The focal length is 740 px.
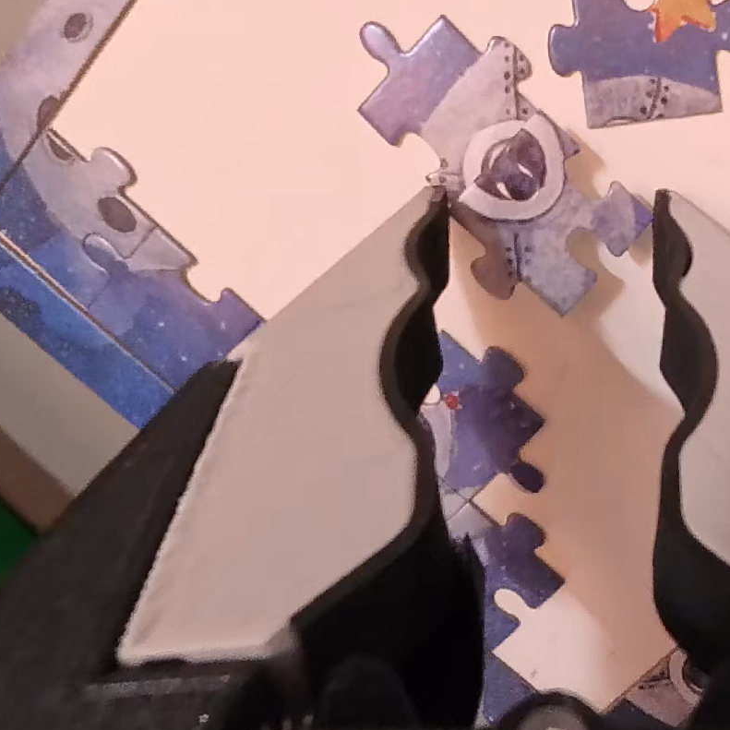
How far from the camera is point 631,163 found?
0.141 m

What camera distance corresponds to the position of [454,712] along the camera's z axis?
19.6cm

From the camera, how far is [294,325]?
0.341ft

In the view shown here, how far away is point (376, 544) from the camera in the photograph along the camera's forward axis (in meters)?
0.075

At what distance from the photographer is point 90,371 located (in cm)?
20.1

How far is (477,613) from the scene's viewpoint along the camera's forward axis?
18.8 cm

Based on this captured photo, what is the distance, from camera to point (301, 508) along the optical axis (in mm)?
80

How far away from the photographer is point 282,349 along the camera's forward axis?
0.101m

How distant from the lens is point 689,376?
0.321ft
